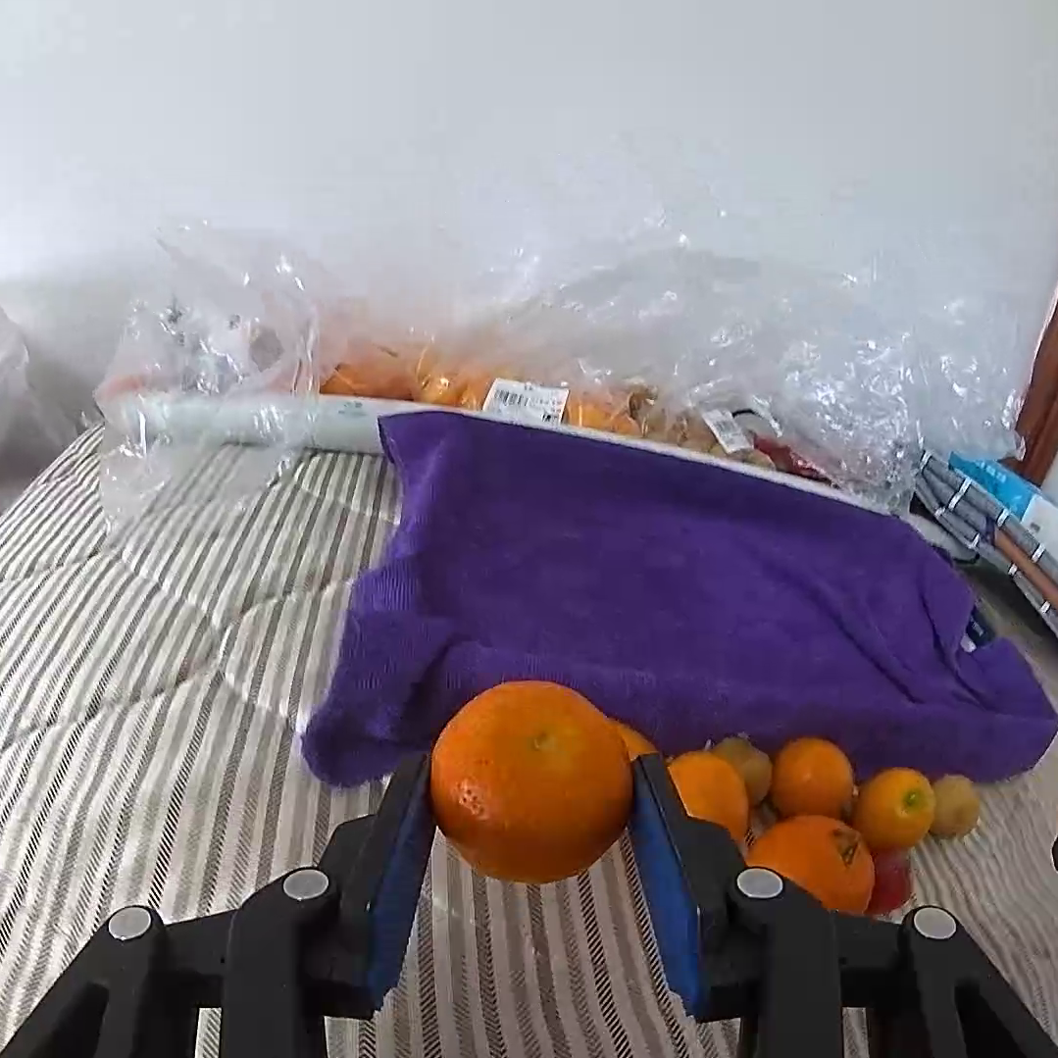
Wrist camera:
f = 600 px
**Question:** In this picture, how far from the camera is the orange at [531, 778]? (Unit: centimeters) Answer in a sentence.
**Answer:** The camera is separated from the orange at [531, 778] by 10 centimeters.

**Question:** In this picture, how far from the camera is the purple towel at [700, 601]? (Unit: centimeters) Answer in a sentence.
**Answer:** The camera is separated from the purple towel at [700, 601] by 29 centimeters.

**Question:** In this picture, how far from the camera is the striped bedcover at [79, 738]? (Unit: centimeters) Answer in a sentence.
**Answer:** The camera is separated from the striped bedcover at [79, 738] by 16 centimeters.

